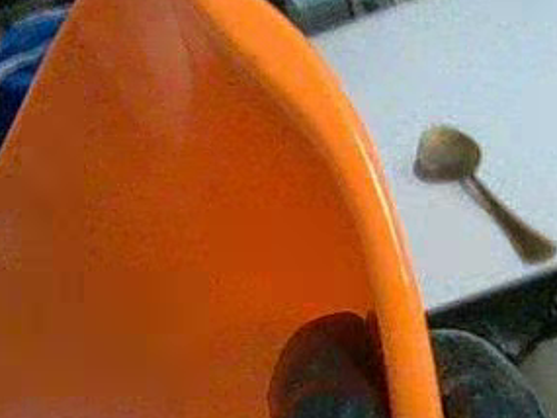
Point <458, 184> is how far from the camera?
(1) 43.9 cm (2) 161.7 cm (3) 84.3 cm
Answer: 1
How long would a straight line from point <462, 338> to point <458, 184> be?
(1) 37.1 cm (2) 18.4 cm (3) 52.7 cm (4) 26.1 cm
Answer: 1
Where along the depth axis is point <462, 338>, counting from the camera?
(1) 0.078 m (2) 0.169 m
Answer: 1
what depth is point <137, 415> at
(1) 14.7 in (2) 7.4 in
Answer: 2
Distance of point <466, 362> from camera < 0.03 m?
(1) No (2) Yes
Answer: 1
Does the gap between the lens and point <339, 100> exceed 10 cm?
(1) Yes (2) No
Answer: 2
